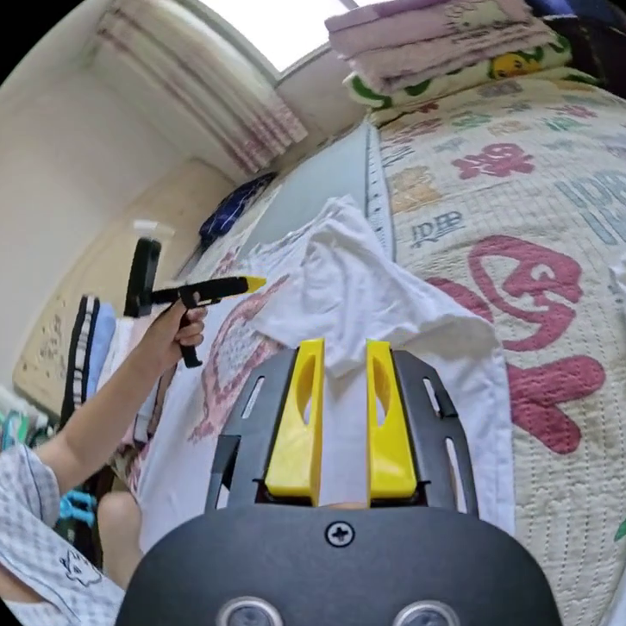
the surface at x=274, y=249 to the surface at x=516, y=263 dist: 53.9cm
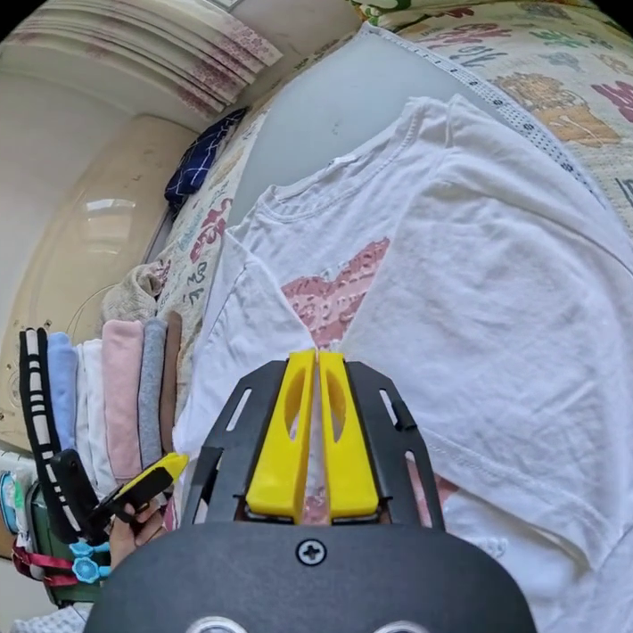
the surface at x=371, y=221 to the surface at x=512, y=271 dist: 14.6cm
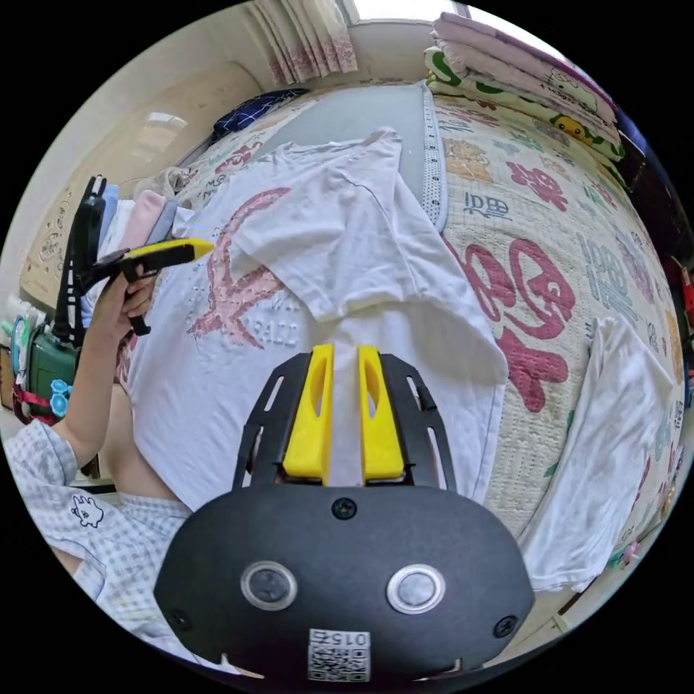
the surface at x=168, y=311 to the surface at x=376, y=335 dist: 43.4cm
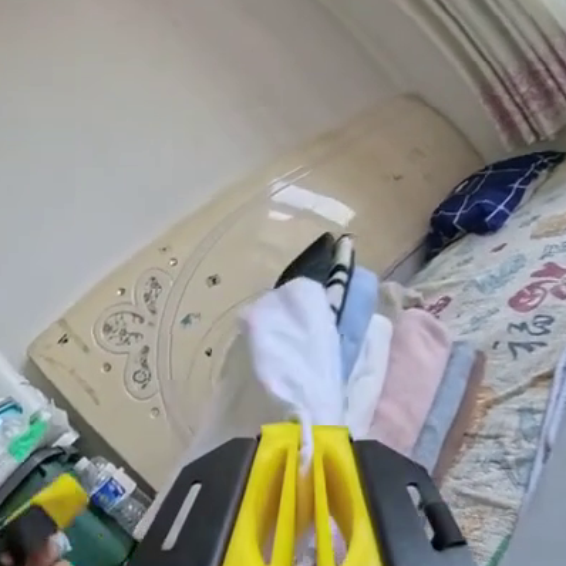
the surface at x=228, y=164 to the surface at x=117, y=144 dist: 46.6cm
